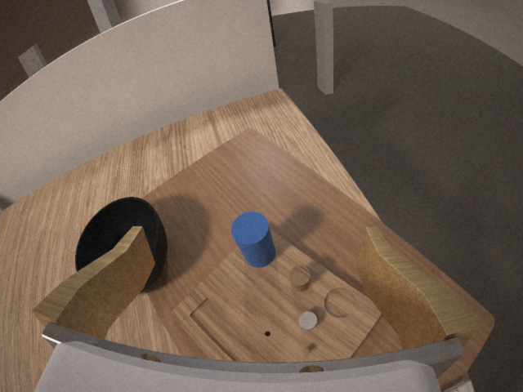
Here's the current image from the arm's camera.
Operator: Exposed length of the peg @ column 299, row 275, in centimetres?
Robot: 2.5 cm
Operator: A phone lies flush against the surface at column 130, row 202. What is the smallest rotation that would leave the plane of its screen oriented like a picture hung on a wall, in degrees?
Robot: 6 degrees
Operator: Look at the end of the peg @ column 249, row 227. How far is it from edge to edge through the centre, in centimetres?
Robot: 3.8 cm
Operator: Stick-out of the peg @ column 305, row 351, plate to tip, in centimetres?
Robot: 1.0 cm
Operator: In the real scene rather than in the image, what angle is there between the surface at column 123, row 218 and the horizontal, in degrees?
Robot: 70 degrees
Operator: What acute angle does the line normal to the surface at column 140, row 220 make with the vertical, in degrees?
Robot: 62 degrees
